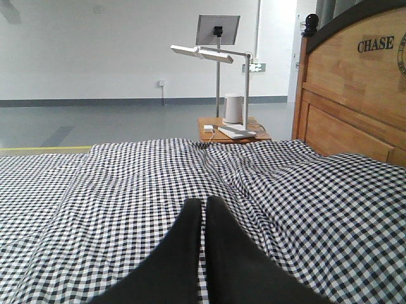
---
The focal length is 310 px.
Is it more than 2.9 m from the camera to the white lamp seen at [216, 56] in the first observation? No
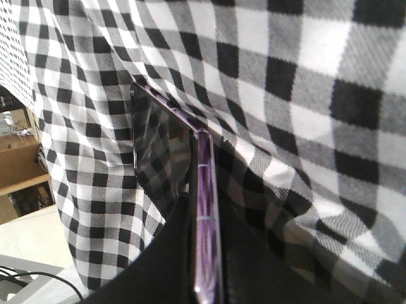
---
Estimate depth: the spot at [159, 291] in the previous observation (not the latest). 0.06 m
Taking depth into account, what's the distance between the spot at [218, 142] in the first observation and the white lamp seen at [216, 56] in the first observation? 0.48 m
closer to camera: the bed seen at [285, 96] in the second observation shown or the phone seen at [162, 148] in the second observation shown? The bed
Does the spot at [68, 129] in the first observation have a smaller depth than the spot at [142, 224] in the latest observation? No
